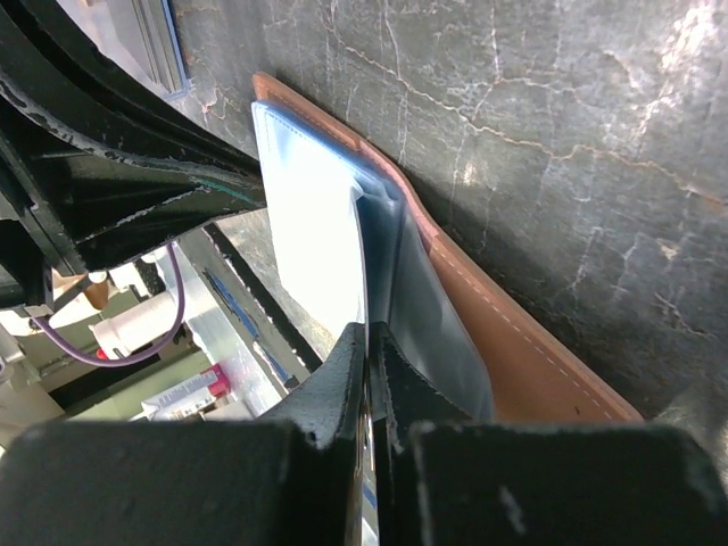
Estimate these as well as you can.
i need the depth for the point at (493, 226)
(in cm) Answer in JSON.
Answer: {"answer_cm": 11.0}
How far is the point at (713, 261) from where the picture was taken? (in cm) Answer in JSON.
Answer: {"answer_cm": 7.2}
Tell me how much more distant the point at (203, 206) is than the point at (722, 233). (in cm) Answer in JSON.
Answer: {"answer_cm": 13.1}
From where the camera sits, does the point at (112, 173) lie nearer than the point at (122, 337)? Answer in JSON.
Answer: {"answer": true}
what's the real distance the point at (308, 341) to the point at (713, 261)
(in cm) Answer in JSON.
Answer: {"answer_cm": 23.7}
